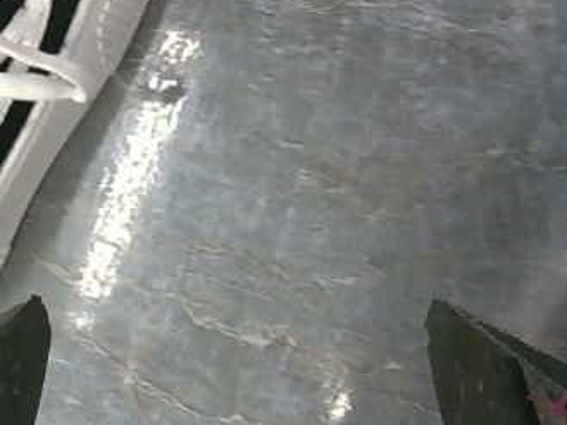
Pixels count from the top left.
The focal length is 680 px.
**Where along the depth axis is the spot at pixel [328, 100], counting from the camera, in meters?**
Approximately 0.255 m.

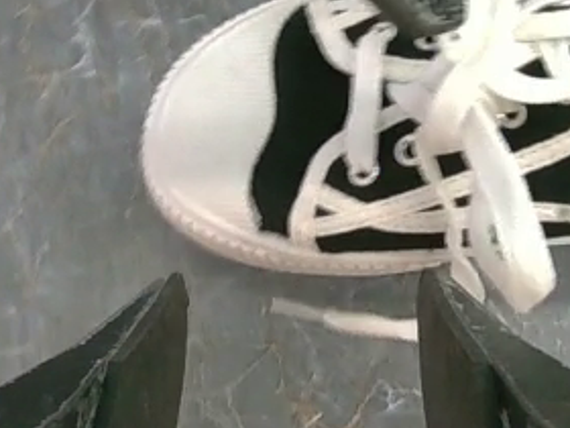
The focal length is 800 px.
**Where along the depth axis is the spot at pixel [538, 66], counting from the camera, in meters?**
Approximately 0.187 m.

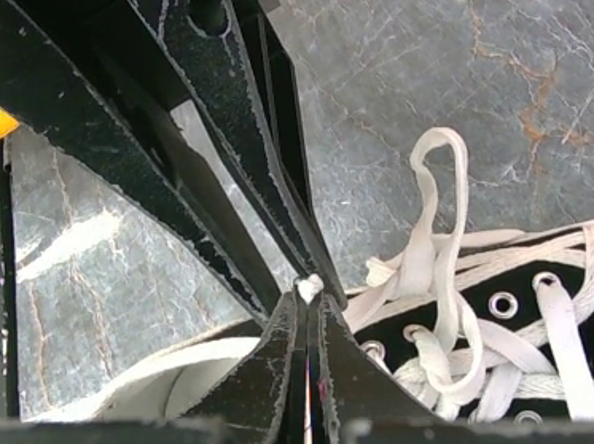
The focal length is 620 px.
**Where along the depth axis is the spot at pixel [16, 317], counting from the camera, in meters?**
Approximately 0.365 m.

